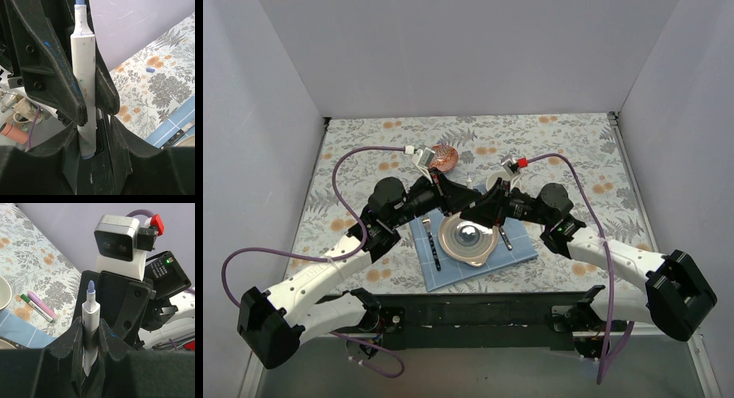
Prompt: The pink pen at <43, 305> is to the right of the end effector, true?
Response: no

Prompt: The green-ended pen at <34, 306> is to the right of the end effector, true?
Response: no

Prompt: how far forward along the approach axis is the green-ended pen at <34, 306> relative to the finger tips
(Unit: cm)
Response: 20.9

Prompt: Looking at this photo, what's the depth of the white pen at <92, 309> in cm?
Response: 11.1

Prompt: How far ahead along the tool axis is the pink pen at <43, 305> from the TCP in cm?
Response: 21.9

